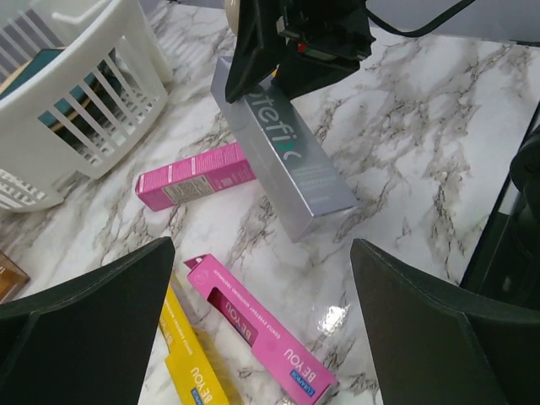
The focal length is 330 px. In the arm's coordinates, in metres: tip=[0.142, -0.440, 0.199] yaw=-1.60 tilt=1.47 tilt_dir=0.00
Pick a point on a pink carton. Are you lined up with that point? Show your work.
Pink carton: at (293, 366)
Going straight down, the gripper lands at: (314, 337)
Gap right in the image ≈ -0.013 m
Gap up in the image ≈ -0.028 m
Image right, in the arm's axes = (cos(yaw), sin(yaw)) = (cos(-1.60), sin(-1.60)) = (-0.029, -1.000)
Image up, in the arm's axes = (-sin(yaw), cos(yaw)) = (1.000, -0.029)
Move = gap right × image right + gap up × image up = -0.013 × (-0.029, -1.000) + (-0.028) × (1.000, -0.029) = (-0.028, 0.014) m
New position = tip + move = (0.142, -0.440) + (-0.028, 0.014) = (0.114, -0.426) m
Distance to move = √((-0.028)² + 0.014²) = 0.031 m
Lined up (within 0.02 m)? 0.031 ≥ 0.02, so no
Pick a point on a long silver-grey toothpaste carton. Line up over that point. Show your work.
Long silver-grey toothpaste carton: at (308, 193)
Going straight down, the gripper lands at: (314, 337)
Gap right in the image ≈ 0.018 m
Gap up in the image ≈ 0.065 m
Image right, in the arm's axes = (cos(yaw), sin(yaw)) = (cos(-1.60), sin(-1.60)) = (-0.029, -1.000)
Image up, in the arm's axes = (-sin(yaw), cos(yaw)) = (1.000, -0.029)
Move = gap right × image right + gap up × image up = 0.018 × (-0.029, -1.000) + 0.065 × (1.000, -0.029) = (0.064, -0.020) m
New position = tip + move = (0.142, -0.440) + (0.064, -0.020) = (0.206, -0.460) m
Distance to move = √(0.064² + (-0.020)²) = 0.067 m
Already lined up (within 0.02 m)? 0.067 ≥ 0.02, so no
